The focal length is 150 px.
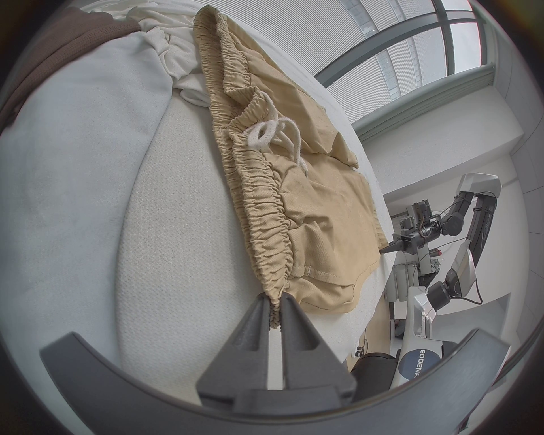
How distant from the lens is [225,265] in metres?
0.089

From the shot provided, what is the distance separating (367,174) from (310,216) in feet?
2.062

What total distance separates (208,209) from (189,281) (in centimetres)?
4.7

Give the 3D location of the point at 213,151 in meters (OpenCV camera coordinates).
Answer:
(-0.047, -0.054, 0.109)

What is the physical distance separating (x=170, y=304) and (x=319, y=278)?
0.103 m

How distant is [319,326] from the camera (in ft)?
0.419

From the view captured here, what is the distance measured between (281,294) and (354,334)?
0.694ft

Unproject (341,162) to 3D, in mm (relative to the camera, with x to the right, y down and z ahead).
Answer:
(145, -112, 273)

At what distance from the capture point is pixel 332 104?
0.659 metres

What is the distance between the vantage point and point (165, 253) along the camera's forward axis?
0.068m

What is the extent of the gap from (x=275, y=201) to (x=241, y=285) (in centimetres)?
6.1

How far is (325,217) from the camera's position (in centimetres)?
12.4

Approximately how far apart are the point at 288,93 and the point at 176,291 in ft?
0.652

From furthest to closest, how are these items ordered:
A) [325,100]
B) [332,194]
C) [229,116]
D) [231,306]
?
[325,100], [332,194], [229,116], [231,306]

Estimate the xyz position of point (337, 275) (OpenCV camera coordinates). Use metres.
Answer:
(0.056, 0.050, 0.114)

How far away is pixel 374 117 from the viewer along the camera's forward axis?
1226mm

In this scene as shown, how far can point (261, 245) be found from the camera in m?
0.087

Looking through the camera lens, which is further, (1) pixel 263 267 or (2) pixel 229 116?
(2) pixel 229 116

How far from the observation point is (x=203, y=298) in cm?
7.3

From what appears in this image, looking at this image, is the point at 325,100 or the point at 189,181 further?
the point at 325,100

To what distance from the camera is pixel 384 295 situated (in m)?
1.794

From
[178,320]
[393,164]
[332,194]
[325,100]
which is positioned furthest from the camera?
[393,164]

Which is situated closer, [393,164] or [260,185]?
[260,185]
